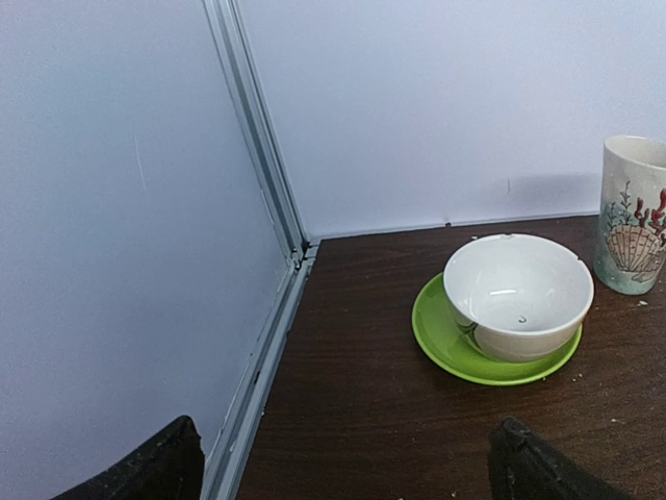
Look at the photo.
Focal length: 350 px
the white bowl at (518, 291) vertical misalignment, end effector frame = Down by 54 mm
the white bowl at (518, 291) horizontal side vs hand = Right
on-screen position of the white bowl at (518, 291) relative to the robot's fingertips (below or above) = Above
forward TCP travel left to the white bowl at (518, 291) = 184 mm
